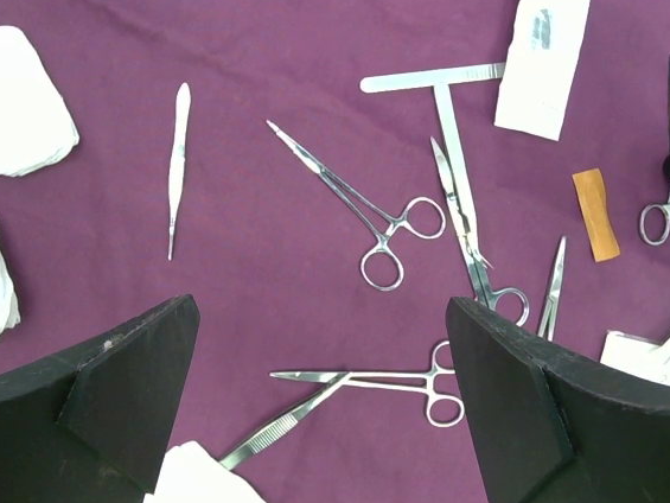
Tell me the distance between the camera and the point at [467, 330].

Depth: 12.6 cm.

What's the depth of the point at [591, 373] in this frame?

Depth: 8.3 cm.

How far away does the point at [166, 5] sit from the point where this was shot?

26.1 cm from the camera.

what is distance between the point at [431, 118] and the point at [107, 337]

Close to 23.6 cm.

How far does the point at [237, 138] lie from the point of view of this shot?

It's about 27.2 cm away.

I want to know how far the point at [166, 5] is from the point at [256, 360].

Approximately 21.1 cm.

